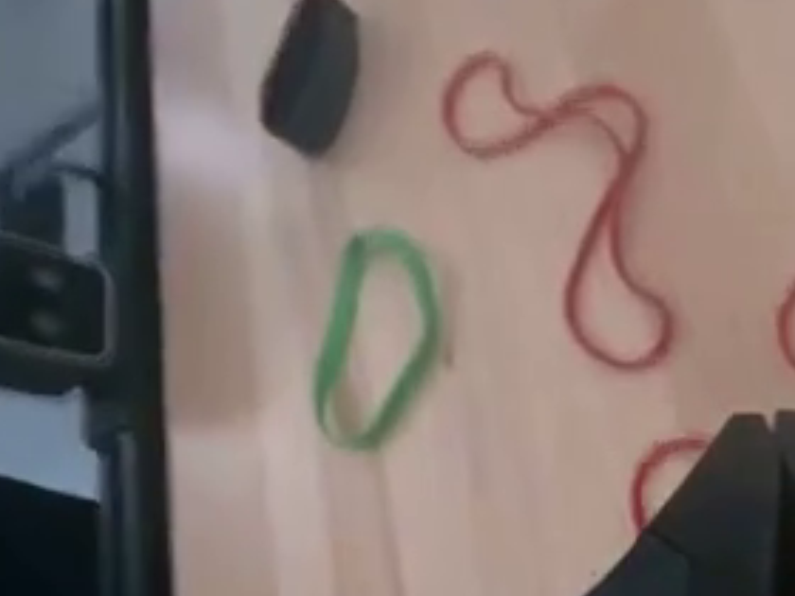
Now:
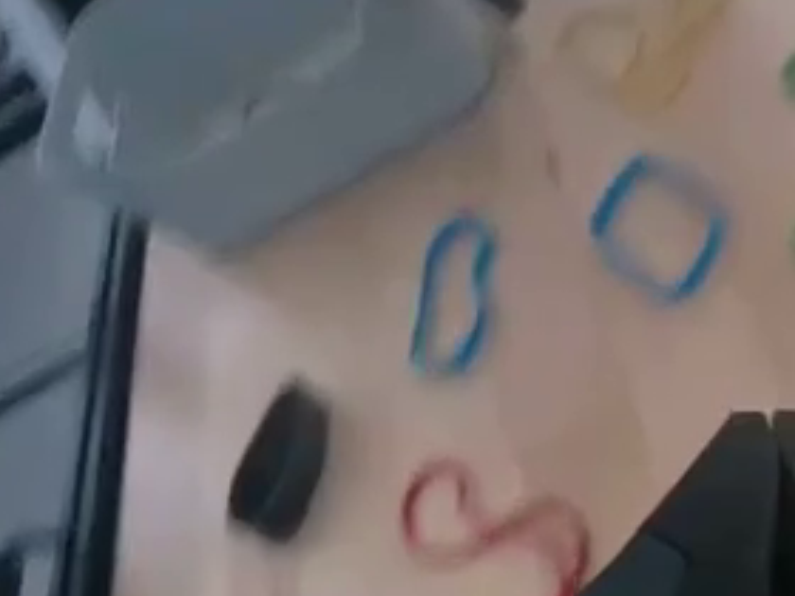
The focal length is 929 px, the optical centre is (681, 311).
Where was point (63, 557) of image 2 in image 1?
[103, 197]
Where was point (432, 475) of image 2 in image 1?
[472, 69]
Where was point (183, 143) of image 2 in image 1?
out of view
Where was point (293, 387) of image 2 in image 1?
out of view
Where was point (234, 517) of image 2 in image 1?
[267, 128]
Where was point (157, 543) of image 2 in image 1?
[195, 171]
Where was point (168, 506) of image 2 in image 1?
[201, 135]
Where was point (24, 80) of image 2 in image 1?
out of view
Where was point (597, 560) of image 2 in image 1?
[658, 139]
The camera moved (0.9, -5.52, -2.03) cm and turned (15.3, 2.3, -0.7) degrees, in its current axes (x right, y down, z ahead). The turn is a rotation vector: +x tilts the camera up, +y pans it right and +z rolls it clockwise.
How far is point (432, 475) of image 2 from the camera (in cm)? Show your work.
In image 1: (472, 69)
Lens distortion: small
Corrected for the turn = (472, 69) rotated by (-15.3, -2.3, 0.7) degrees = (441, 319)
Disparity in y = 319 - 475 = -156 px
Pixels from centre = 319 - 311 = 8 px
Depth = (focal length * move down - pixels from centre * move ahead) / disparity = (929 * (-5.52) - 8 * (-2.03)) / (-156) = (-5128.08 - (-16.24)) / (-156) = -5111.84 / (-156) = 32.8 cm
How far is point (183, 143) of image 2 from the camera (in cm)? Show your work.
In image 1: out of view, so can't triangulate
Depth ≈ 49.8 cm
